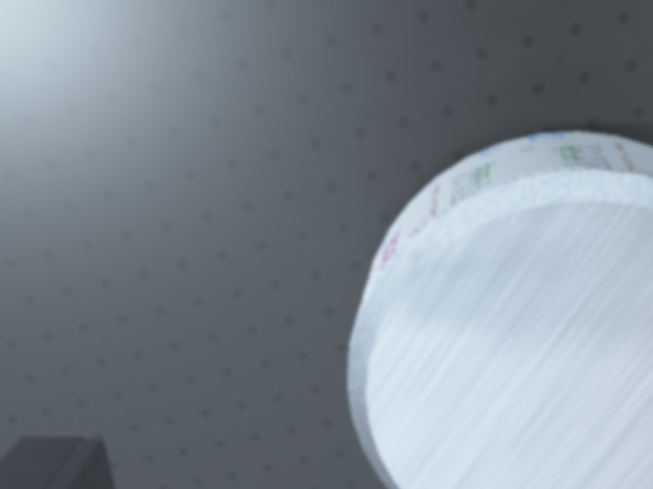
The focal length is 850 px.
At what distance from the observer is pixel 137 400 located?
0.675 ft

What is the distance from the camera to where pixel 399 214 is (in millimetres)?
179

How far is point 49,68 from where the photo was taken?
180 millimetres

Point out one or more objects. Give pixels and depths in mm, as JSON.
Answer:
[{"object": "can", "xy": [574, 352], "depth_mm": 145}]

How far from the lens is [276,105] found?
6.90 inches

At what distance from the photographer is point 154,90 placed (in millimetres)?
178

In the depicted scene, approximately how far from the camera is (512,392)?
150 millimetres

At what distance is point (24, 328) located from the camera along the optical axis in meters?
0.203
